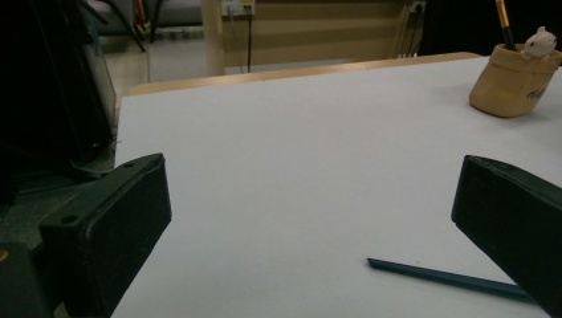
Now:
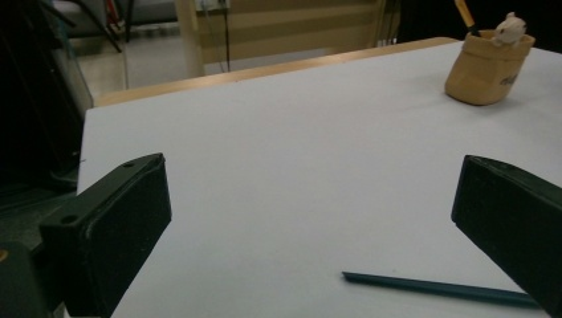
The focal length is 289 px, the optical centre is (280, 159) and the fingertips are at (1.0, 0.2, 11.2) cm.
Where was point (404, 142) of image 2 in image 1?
[428, 147]
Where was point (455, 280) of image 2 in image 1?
[475, 273]
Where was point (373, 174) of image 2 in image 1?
[395, 174]
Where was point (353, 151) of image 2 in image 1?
[376, 153]
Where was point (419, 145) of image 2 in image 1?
[442, 150]
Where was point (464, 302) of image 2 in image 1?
[483, 294]
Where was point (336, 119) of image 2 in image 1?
[359, 122]
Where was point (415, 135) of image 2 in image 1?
[438, 141]
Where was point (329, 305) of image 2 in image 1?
[354, 288]
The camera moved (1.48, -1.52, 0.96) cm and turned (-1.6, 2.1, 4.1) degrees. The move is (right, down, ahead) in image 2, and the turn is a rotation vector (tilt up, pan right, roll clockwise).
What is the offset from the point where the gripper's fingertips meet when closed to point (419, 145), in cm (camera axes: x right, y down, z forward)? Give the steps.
Match in image 1: (442, 150)
Lens distortion: small
Without the rotation = (442, 150) rotated by (1.6, -2.1, -4.1) degrees = (427, 131)
Disparity in y = 131 − 145 = -14 px
Pixels from centre = 131 − 159 = -28 px
Depth = (focal length × move down − pixels from centre × move ahead) / disparity = (289 × (-1.52) − (-28) × 0.96) / (-14) = (-439.28 − (-26.88)) / (-14) = -412.4 / (-14) = 29.5 cm
Right of the camera = (x − centre x) × depth / focal length = (419 − 280) × 29.5 / 289 = 14.2 cm
Down from the camera = (y − centre y) × depth / focal length = (145 − 159) × 29.5 / 289 = -1.4 cm
Offset = (right, down, depth) − fingertips = (14.2, -1.4, 29.5) − (1.0, 0.2, 11.2) = (13.2, -1.6, 18.3) cm
Between the fingers? no
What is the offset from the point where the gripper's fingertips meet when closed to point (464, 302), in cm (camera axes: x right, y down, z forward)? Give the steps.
Match in image 1: (483, 294)
Lens distortion: small
Without the rotation = (483, 294) rotated by (1.6, -2.1, -4.1) degrees = (474, 267)
Disparity in y = 267 − 302 = -35 px
Pixels from centre = 267 − 159 = 108 px
Depth = (focal length × move down − pixels from centre × move ahead) / disparity = (289 × (-1.52) − 108 × 0.96) / (-35) = (-439.28 − 103.68) / (-35) = -542.96 / (-35) = 15.5 cm
Right of the camera ≈ 10.0 cm
Down from the camera ≈ 7.8 cm
Offset = (right, down, depth) − fingertips = (10.0, 7.8, 15.5) − (1.0, 0.2, 11.2) = (9.0, 7.6, 4.3) cm
Between the fingers? no
